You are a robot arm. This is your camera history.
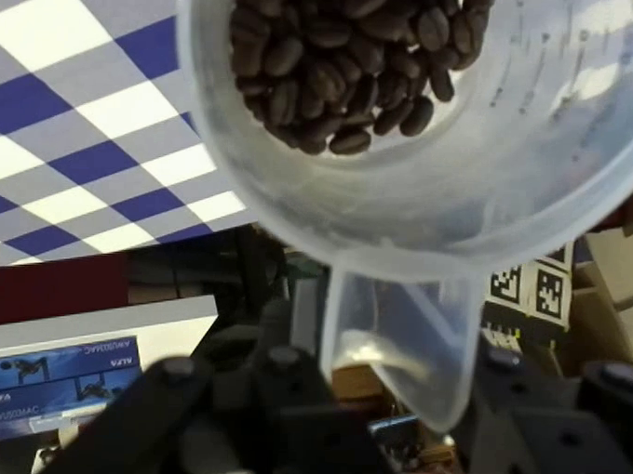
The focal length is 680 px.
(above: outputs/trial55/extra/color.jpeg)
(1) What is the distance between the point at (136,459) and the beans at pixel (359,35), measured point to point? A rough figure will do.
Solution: 13 cm.
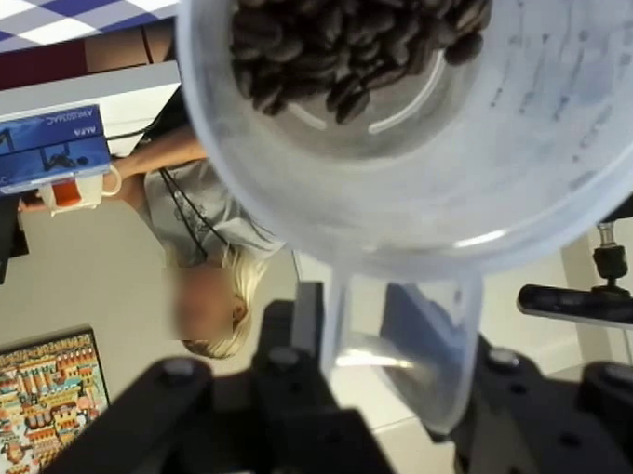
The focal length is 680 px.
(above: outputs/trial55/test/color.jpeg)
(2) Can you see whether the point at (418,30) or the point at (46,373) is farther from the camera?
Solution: The point at (46,373).
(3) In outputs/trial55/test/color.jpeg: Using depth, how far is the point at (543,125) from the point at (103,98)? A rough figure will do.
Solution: 70 cm.
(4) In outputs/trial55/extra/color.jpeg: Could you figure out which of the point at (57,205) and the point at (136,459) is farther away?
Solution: The point at (57,205).
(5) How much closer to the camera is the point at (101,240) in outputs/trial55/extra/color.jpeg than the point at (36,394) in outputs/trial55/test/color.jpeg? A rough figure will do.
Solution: 289 cm.
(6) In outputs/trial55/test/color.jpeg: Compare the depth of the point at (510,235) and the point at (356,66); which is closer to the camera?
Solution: The point at (510,235).
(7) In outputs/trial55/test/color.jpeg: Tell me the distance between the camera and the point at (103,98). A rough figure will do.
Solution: 80 cm.
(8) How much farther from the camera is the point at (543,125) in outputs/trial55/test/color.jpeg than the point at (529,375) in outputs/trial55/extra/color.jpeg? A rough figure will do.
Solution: 5 cm.
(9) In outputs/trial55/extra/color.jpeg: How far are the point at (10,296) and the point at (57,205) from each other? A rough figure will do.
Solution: 41 cm.
